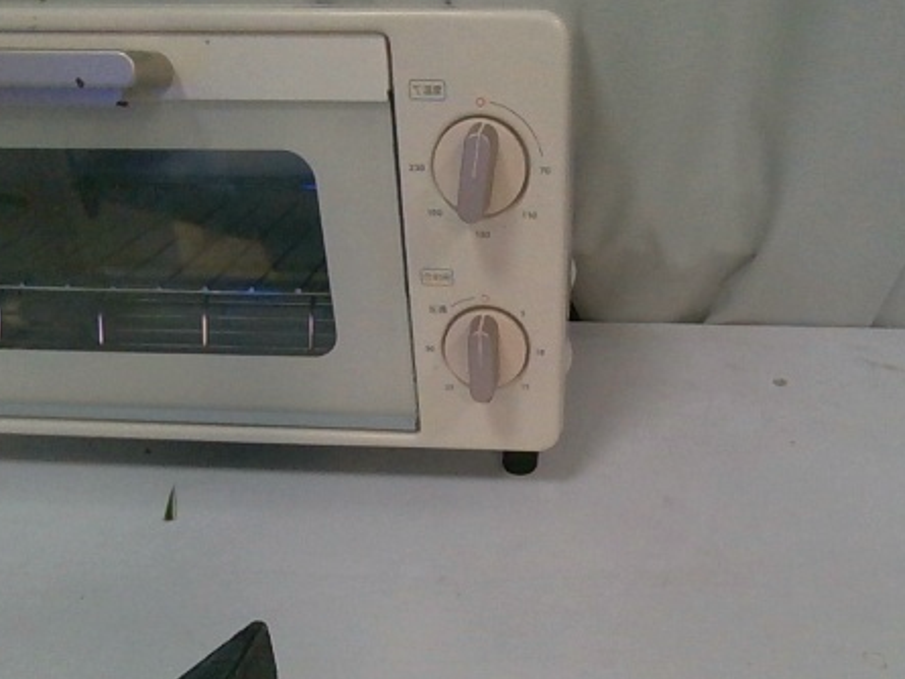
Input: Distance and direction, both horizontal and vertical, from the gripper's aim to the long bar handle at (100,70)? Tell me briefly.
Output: Roughly 15.0 cm to the left and 4.9 cm up.
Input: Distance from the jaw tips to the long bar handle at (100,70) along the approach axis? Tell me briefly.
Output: Roughly 22.1 cm ahead of the tips.
